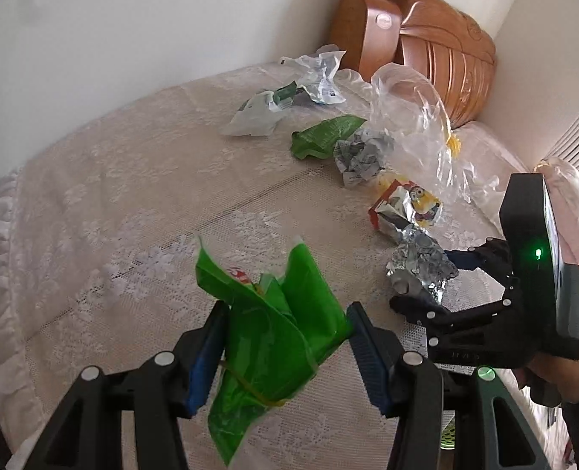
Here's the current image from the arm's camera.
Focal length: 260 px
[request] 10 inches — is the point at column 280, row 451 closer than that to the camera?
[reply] Yep
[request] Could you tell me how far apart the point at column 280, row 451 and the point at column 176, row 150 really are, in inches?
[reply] 12.6 inches
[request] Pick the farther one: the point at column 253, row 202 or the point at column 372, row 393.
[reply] The point at column 253, row 202
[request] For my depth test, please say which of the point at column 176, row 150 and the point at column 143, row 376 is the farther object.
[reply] The point at column 176, row 150
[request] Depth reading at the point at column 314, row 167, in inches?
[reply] 11.6 inches
